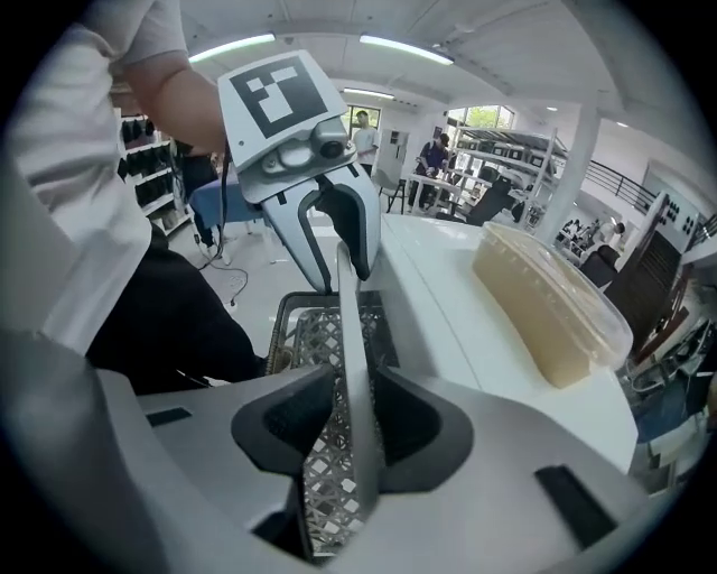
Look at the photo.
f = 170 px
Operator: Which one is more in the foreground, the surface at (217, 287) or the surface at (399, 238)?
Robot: The surface at (399, 238) is the nearer one.
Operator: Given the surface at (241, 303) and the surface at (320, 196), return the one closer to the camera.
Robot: The surface at (320, 196) is closer to the camera.
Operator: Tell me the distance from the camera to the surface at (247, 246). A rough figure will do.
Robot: It's 1.8 m away.
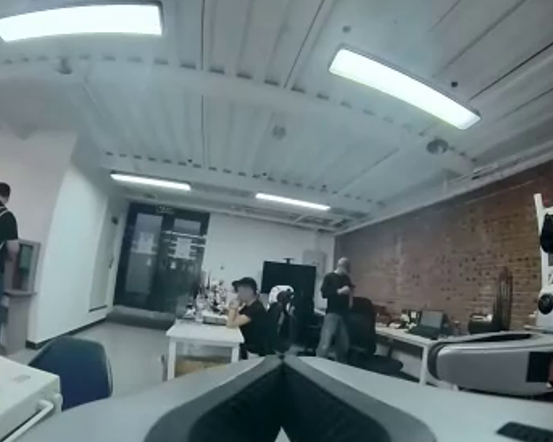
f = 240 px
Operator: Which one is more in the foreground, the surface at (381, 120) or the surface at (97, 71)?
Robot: The surface at (97, 71) is the nearer one.
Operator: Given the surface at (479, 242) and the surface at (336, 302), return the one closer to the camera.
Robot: The surface at (479, 242) is closer to the camera.
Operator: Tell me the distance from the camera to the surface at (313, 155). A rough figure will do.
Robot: It's 3.1 m away.
